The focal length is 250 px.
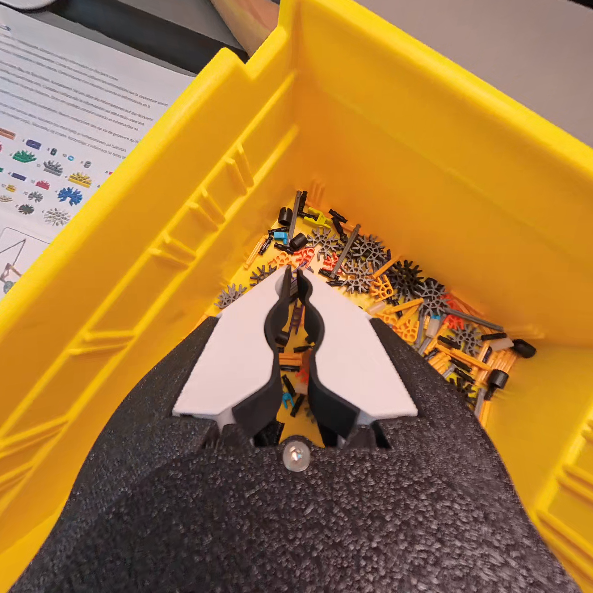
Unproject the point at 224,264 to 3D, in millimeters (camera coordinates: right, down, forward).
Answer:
(-43, -19, 149)

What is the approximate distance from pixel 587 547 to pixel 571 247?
112 millimetres

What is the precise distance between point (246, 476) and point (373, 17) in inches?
5.12

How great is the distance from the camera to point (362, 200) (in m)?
0.147

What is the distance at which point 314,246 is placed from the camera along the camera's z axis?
170mm

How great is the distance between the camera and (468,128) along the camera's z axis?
8.3 centimetres

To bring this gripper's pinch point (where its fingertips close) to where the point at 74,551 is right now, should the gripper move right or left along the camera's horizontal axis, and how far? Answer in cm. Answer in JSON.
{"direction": "left", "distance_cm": 3.6}

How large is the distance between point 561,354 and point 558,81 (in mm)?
207

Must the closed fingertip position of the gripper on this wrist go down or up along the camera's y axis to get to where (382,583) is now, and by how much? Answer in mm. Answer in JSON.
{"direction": "down", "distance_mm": 57}

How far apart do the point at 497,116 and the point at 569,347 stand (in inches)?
5.47

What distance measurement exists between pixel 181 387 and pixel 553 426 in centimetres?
17.3

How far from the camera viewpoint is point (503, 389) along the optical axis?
157mm

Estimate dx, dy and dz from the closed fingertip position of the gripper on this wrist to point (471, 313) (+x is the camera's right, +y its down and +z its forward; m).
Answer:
(0.116, 0.026, 0.012)

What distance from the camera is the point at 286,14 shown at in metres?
0.085

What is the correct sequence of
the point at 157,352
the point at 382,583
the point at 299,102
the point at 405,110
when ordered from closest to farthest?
the point at 382,583 → the point at 405,110 → the point at 299,102 → the point at 157,352

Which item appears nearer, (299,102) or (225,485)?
(225,485)

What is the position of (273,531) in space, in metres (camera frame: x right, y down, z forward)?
(-0.004, 0.040, 0.042)

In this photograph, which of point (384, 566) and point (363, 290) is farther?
point (363, 290)

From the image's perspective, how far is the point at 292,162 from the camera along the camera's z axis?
142 millimetres

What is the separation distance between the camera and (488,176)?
0.092 metres

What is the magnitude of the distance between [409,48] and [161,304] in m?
0.135

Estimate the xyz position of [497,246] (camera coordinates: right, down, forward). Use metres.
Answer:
(0.093, -0.023, 0.115)

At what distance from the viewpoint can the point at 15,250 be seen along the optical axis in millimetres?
171

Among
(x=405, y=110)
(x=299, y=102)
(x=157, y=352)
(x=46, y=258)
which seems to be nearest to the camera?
(x=46, y=258)

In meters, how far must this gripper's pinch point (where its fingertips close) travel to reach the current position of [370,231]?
0.059

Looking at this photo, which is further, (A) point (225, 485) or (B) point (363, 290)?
(B) point (363, 290)

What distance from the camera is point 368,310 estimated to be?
16.3 centimetres
